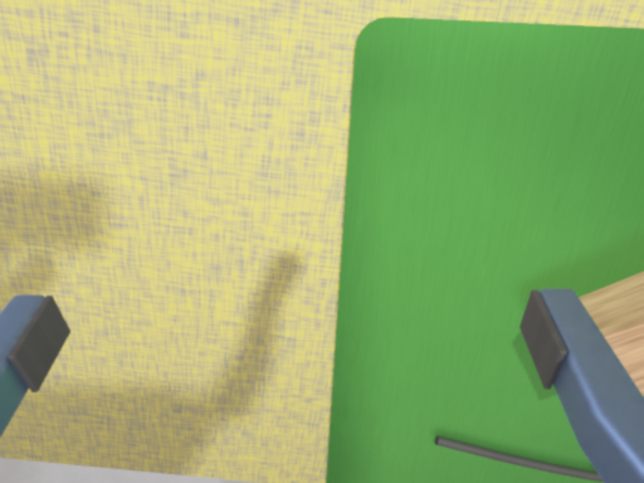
1. which is nearer, the surface at (330,437) or the surface at (562,166)
A: the surface at (330,437)
B: the surface at (562,166)
B
2. which is nearer, the surface at (258,432) or the surface at (188,135)
A: the surface at (258,432)
B: the surface at (188,135)
B
3. which is nearer, the surface at (388,63) or the surface at (357,351)
A: the surface at (357,351)
B: the surface at (388,63)
B
